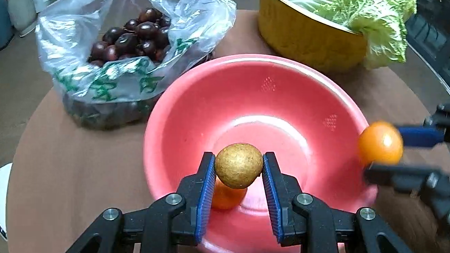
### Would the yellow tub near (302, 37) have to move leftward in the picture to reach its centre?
yes

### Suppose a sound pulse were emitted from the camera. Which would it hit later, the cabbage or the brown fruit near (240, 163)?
the cabbage

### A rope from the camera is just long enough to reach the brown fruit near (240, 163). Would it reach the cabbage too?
no

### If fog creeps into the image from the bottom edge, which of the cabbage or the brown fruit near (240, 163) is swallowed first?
the brown fruit

